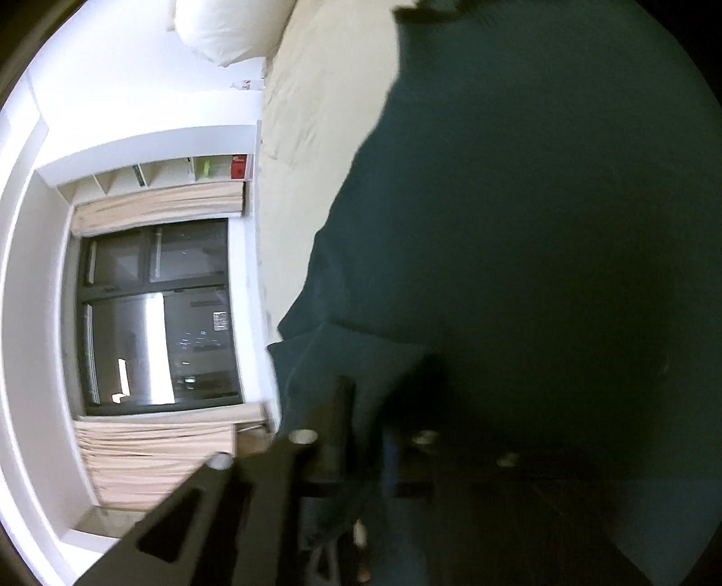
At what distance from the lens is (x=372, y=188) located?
0.399 ft

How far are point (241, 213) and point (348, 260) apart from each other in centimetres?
207.2

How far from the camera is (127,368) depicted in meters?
1.584

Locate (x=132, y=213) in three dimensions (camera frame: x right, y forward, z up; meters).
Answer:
(-1.721, 1.464, 0.737)

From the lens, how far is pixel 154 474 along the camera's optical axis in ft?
4.235

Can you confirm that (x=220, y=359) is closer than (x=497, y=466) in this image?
No

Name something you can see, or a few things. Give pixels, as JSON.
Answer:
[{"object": "sweater", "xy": [542, 226]}, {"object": "dark window", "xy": [158, 316]}]

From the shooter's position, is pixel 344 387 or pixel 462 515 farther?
pixel 344 387

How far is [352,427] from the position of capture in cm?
9.1

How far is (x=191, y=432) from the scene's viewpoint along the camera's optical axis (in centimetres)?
154.1

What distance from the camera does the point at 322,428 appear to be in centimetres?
8.4

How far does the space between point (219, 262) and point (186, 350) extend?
740 mm

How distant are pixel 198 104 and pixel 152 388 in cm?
206.0

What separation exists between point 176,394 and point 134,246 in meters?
1.247

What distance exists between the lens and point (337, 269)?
6.43 inches

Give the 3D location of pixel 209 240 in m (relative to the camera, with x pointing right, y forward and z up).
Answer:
(-1.207, 1.928, 0.563)

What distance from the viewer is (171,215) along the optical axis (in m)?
1.623

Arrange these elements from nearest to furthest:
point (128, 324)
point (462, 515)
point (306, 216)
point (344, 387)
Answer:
point (462, 515) < point (344, 387) < point (306, 216) < point (128, 324)
